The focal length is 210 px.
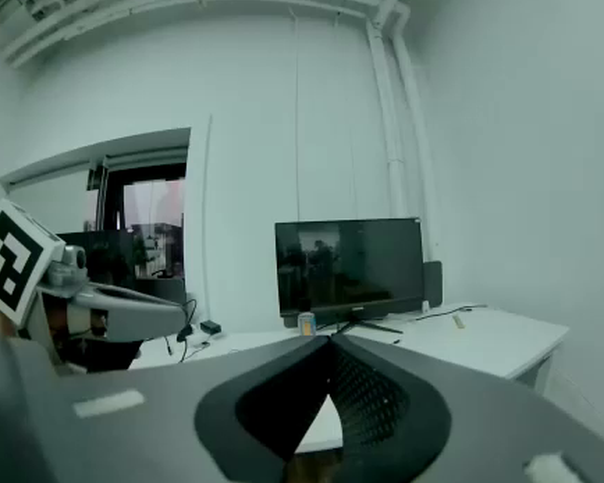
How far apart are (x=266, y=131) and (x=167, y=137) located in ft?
1.902

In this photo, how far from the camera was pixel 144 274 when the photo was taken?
1.213m

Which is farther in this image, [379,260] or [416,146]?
[416,146]

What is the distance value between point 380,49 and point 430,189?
1025mm

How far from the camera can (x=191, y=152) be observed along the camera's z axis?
974mm

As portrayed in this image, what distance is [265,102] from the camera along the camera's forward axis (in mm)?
1035

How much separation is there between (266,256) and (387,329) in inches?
24.63

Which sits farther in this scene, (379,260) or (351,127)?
(351,127)

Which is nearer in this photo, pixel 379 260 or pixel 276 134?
pixel 379 260

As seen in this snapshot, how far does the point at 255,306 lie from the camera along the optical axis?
99.0cm

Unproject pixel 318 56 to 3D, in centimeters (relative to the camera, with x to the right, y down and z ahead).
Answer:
(6.9, -118.1, 106.7)

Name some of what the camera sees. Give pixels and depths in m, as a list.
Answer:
- monitor (348, 269): 0.794 m
- can (308, 322): 0.631 m

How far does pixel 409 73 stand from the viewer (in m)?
1.024

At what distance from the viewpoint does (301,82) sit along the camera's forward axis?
3.454 feet

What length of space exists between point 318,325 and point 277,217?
528 millimetres

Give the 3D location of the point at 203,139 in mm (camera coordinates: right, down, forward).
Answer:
(-516, -513, 982)

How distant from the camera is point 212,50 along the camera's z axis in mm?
1029

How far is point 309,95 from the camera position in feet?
3.452
